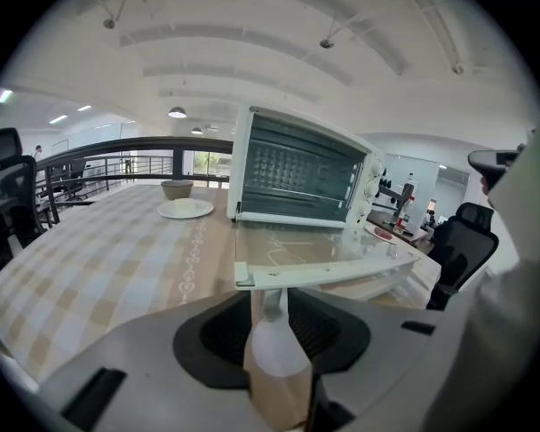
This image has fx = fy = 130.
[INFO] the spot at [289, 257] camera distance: 21.9 centimeters
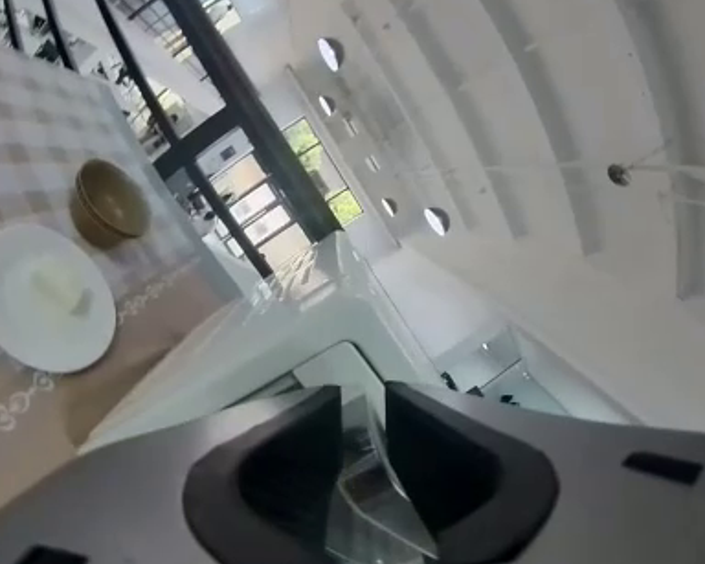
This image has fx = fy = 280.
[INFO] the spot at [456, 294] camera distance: 480.2 centimeters
